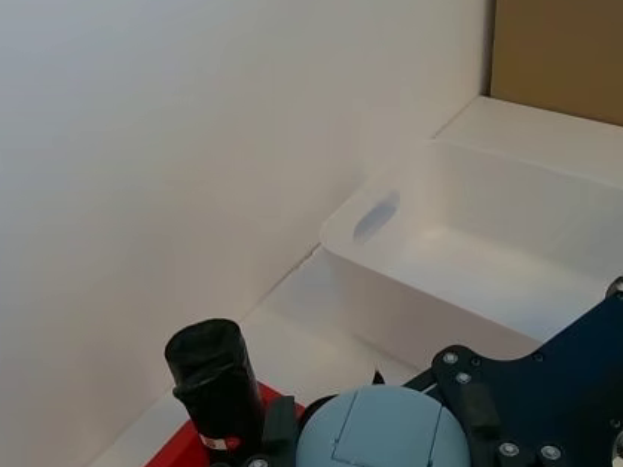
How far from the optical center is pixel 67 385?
463mm

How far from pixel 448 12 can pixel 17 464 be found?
0.675 meters

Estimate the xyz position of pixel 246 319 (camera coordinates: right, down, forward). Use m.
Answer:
(-0.066, 0.088, 0.614)

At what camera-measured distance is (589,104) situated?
792 mm

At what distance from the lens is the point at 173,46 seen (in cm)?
44.0

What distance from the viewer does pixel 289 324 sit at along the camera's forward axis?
23.57 inches

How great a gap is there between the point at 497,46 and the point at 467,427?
780mm

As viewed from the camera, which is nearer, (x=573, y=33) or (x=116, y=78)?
(x=116, y=78)

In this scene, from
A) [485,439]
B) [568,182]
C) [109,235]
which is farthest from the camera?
[568,182]

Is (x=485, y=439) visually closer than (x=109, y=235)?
Yes

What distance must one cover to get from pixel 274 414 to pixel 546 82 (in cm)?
77.6

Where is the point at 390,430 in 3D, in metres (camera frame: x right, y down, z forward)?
(0.023, 0.057, 0.169)

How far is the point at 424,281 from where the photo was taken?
0.609 metres

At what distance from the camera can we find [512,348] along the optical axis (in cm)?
41.2

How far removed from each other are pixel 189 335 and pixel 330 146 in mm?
320

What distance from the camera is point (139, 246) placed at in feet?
1.562

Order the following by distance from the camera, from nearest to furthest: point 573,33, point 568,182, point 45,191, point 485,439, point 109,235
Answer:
point 485,439 → point 45,191 → point 109,235 → point 568,182 → point 573,33

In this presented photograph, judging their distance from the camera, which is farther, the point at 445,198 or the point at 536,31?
the point at 536,31

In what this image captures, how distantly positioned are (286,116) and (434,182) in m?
0.177

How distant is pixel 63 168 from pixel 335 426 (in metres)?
0.306

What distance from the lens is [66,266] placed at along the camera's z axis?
43.0 cm

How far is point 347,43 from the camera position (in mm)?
602

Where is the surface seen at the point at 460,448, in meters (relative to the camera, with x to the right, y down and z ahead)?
(0.042, 0.061, 0.164)
